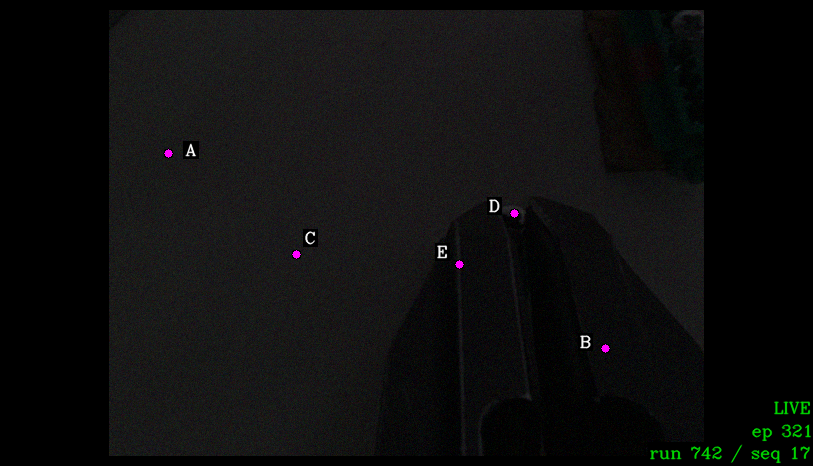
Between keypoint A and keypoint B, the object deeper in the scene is keypoint A.
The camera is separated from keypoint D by 3.8 inches.
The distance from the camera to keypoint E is 3.0 inches.
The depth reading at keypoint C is 4.9 inches.
